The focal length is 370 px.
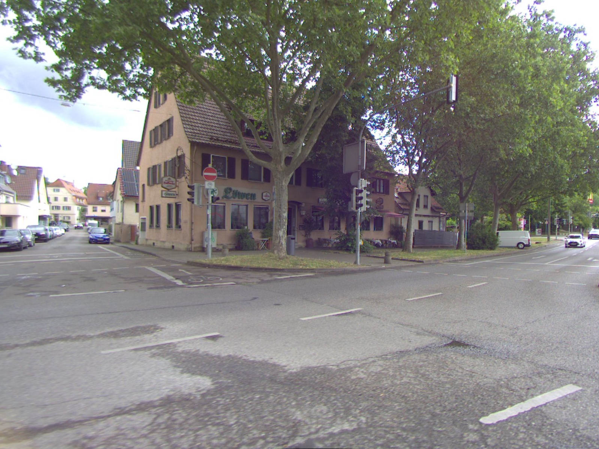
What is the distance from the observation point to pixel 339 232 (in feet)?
81.7

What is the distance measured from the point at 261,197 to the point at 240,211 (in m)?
4.96

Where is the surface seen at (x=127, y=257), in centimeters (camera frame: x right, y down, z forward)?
(-790, 147, 1749)

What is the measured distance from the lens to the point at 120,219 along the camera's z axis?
37.5 m

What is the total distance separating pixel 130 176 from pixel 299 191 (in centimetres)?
2049

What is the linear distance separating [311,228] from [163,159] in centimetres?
1165

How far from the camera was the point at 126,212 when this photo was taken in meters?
37.4

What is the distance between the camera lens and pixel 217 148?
2391 centimetres

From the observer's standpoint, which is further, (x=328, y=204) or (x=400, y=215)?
(x=400, y=215)

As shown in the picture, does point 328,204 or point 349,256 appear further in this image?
point 328,204

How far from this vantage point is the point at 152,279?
36.4 ft

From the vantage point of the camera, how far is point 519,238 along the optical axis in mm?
38367

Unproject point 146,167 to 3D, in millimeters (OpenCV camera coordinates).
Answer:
(-11972, -4340, 29786)

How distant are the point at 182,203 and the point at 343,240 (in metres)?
10.6

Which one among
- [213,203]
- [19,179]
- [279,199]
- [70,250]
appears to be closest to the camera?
[279,199]

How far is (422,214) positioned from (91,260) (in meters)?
31.4

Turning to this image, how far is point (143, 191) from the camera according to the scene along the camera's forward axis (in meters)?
30.9

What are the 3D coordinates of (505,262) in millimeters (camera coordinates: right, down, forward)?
(9756, 1744, 16918)

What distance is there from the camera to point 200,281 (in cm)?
1077

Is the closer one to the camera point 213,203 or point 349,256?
point 349,256

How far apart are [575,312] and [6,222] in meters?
59.3

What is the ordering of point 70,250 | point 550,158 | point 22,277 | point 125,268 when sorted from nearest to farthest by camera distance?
point 22,277
point 125,268
point 70,250
point 550,158

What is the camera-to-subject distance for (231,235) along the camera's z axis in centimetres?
2460
